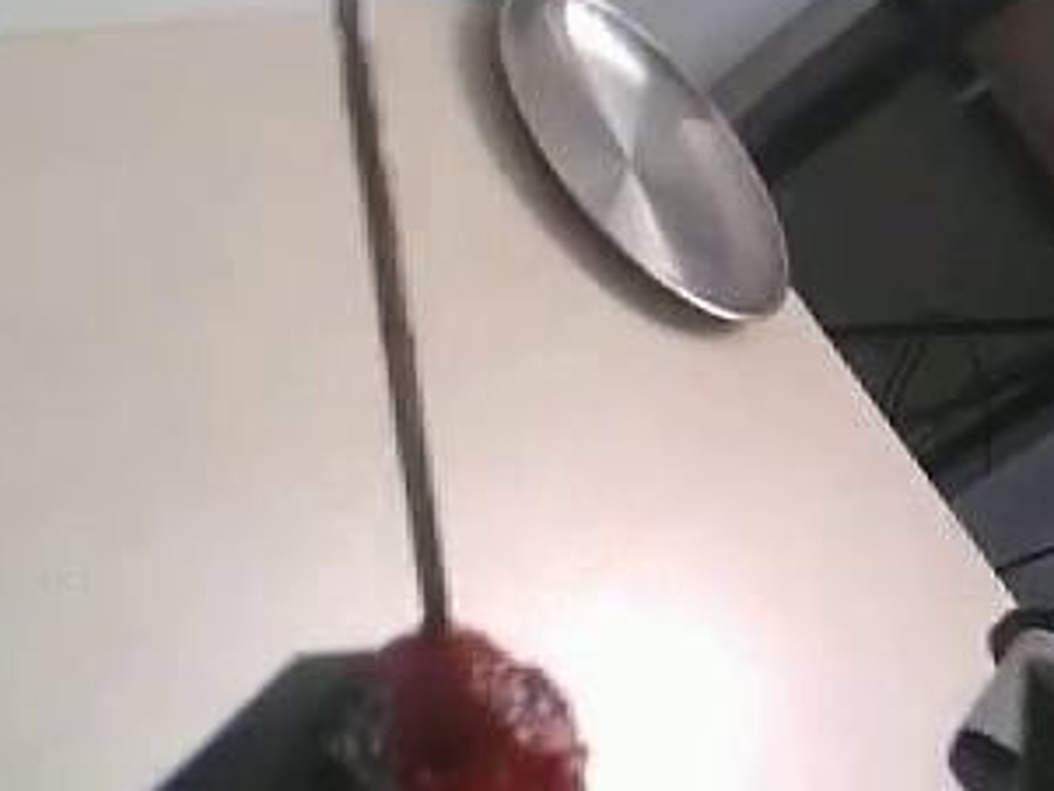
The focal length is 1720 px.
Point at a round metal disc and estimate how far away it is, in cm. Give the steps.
Location: (646, 152)
Edges: (502, 2), (782, 300)
Span in the image = √((782 - 502)² + (300 - 2)²) = 409 px
Physical span ≈ 20.5 cm
Distance = focal length · physical span / span in the image = 1720 · 20.5 / 409 = 86.2 cm
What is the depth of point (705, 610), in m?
0.673
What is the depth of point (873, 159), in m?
3.742
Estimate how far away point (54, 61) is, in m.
0.555
